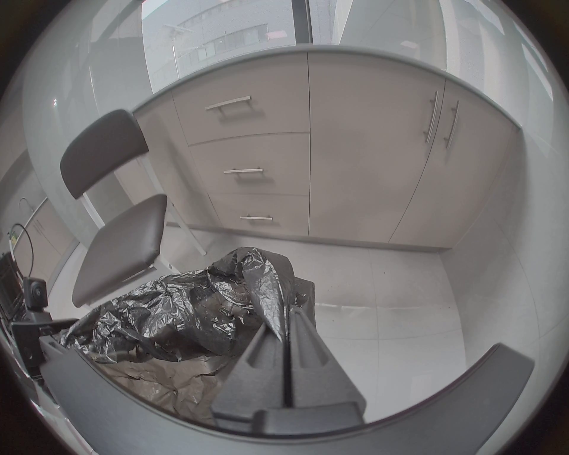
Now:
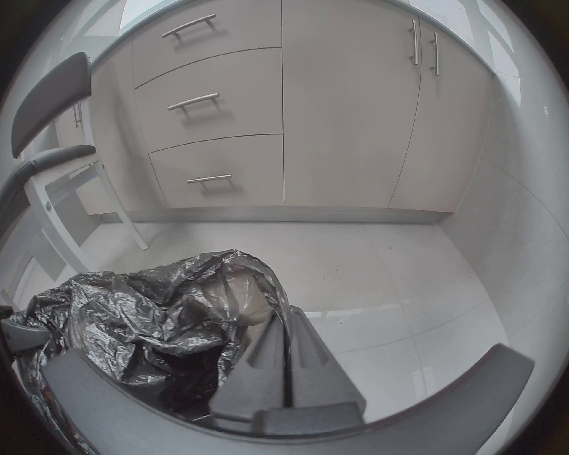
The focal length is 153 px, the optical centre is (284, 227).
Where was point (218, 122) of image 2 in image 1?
[263, 184]
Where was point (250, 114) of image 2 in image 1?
[286, 181]
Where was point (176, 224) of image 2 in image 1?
[226, 235]
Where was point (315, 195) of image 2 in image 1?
[331, 232]
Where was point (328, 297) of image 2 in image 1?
[329, 303]
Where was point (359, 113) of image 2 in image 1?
[368, 184]
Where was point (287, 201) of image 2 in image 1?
[310, 234]
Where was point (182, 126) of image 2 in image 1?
[235, 182]
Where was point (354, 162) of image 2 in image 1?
[361, 215]
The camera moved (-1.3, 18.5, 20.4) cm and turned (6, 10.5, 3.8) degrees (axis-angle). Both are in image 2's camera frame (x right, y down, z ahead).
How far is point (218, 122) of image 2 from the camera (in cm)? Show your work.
Match in image 1: (263, 184)
Lens distortion: too large to triangulate
Depth by eye ≈ 33.7 cm
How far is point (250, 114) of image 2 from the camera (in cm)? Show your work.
Match in image 1: (286, 181)
Lens distortion: too large to triangulate
Depth by eye ≈ 32.8 cm
